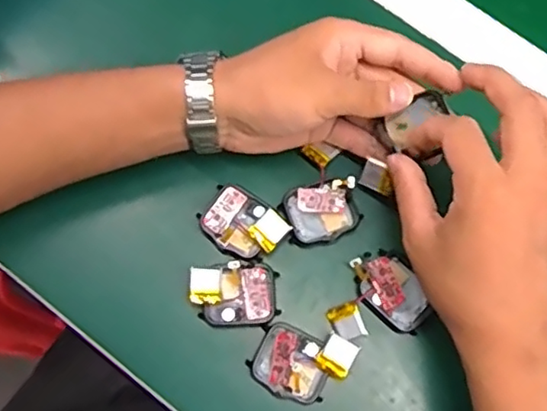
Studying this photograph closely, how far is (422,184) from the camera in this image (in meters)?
0.337

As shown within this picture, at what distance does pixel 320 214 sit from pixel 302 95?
0.088 meters

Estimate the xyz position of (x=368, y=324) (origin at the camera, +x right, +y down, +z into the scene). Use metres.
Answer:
(0.058, 0.073, 0.370)

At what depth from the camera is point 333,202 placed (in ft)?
1.244

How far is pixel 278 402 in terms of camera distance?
1.171 ft

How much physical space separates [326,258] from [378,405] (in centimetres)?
9.3

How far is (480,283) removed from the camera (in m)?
0.292

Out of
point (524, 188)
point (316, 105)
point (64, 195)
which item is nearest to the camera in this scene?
point (524, 188)

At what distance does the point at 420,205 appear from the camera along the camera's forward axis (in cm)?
33.1

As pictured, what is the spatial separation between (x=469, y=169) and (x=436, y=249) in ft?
0.144

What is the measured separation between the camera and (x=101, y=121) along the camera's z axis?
13.12 inches

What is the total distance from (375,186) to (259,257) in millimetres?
85

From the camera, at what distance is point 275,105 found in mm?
325

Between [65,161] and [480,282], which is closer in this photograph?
[480,282]

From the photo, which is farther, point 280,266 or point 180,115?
point 280,266

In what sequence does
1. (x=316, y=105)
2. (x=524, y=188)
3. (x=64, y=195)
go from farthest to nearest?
(x=64, y=195), (x=316, y=105), (x=524, y=188)

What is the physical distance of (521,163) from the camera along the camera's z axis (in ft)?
0.964

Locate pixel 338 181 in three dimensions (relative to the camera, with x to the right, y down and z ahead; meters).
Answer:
(0.041, -0.015, 0.380)

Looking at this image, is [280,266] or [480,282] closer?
[480,282]

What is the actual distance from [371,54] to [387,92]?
0.078 ft

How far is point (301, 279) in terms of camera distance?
0.377m

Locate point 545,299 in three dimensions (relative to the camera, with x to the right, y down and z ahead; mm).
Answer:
(135, 47, 297)

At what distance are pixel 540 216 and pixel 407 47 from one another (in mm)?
119
